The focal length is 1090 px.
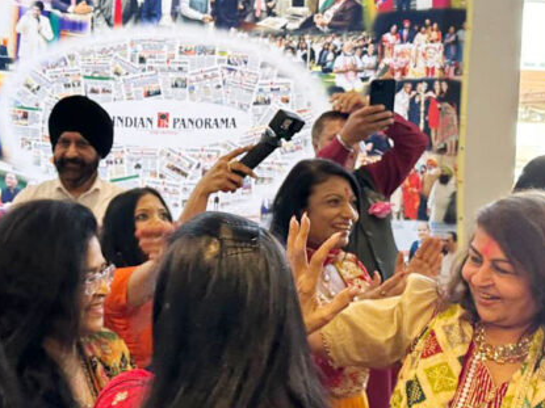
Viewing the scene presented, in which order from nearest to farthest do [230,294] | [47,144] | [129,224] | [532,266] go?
[230,294]
[532,266]
[129,224]
[47,144]

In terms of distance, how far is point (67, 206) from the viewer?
6.78ft

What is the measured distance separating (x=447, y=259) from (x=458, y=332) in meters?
2.53

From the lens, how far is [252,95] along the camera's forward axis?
14.9 feet

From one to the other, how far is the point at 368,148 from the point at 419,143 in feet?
1.79

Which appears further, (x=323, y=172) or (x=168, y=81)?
(x=168, y=81)

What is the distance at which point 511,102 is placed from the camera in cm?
458

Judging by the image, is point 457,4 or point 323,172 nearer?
point 323,172

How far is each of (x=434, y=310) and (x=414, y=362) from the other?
15 centimetres

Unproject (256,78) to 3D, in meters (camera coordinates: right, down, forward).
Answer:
(-0.07, -0.52, 4.54)

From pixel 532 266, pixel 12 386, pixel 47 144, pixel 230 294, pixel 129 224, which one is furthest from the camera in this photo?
pixel 47 144

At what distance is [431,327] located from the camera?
2.21 m

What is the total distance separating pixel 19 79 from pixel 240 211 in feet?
3.51

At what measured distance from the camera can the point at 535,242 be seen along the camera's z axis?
84.0 inches

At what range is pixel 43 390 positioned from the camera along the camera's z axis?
6.24ft

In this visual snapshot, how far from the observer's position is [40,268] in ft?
6.50

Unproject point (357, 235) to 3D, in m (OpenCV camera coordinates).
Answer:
(0.27, 0.10, 3.49)

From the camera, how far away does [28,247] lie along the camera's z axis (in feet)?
6.56

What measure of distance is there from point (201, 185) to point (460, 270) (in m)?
0.90

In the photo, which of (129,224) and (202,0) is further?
(202,0)

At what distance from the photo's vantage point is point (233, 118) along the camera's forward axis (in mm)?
4581

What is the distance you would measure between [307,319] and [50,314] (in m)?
0.55

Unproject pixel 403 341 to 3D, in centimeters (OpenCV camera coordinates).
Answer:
(27, 29, 230)
